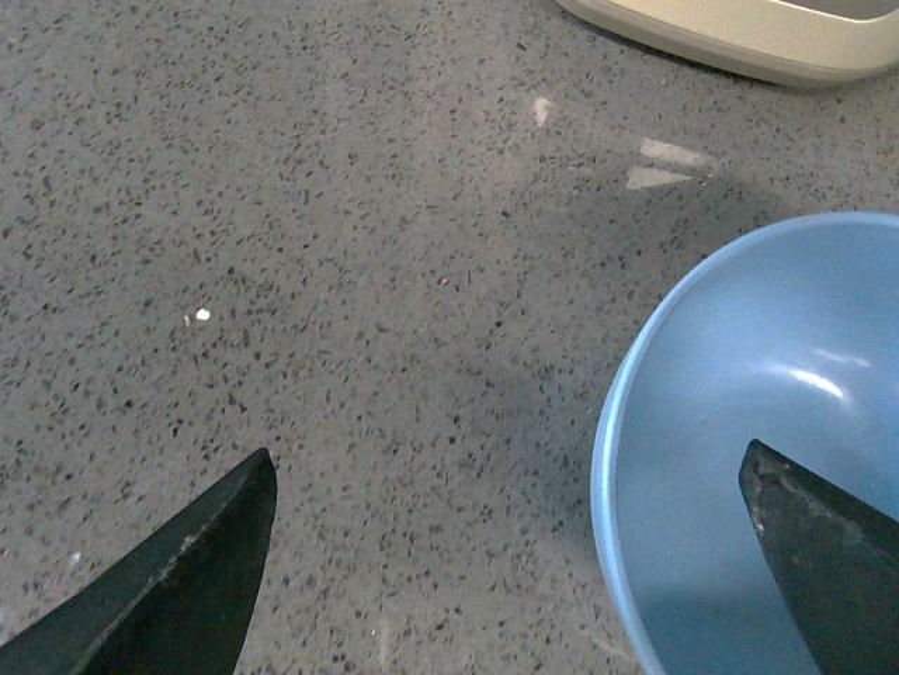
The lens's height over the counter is 0.168 metres.
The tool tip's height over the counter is 0.065 metres.
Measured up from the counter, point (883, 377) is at 0.015 metres.
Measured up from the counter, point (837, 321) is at 0.025 metres.
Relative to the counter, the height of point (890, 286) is 0.041 metres.
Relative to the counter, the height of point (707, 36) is 0.029 metres.
